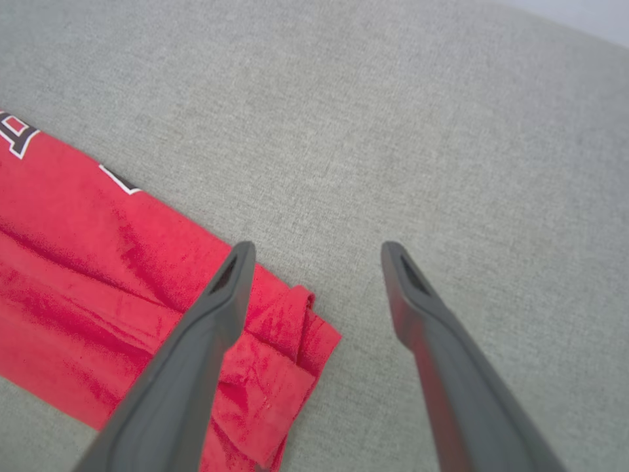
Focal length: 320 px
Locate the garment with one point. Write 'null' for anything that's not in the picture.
(58,262)

